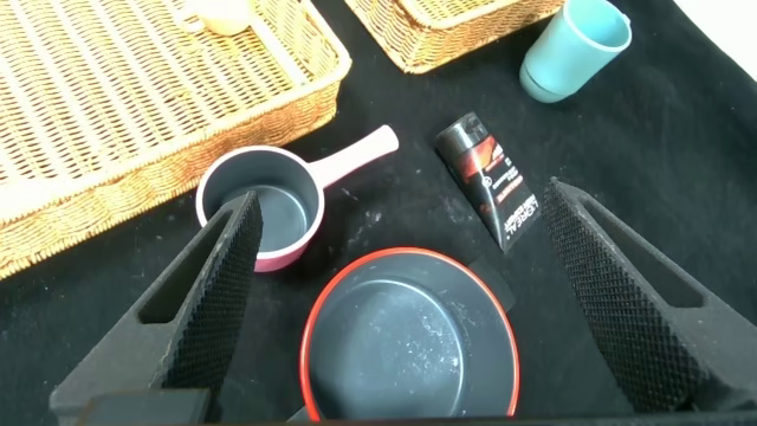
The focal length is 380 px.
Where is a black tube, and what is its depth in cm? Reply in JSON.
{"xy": [487, 175], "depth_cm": 35.6}
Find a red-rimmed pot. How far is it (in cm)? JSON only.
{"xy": [408, 353], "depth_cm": 30.6}
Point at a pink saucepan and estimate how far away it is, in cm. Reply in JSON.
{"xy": [261, 169], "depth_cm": 30.7}
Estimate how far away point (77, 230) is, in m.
0.267
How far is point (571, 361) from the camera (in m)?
0.336
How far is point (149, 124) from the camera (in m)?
0.321
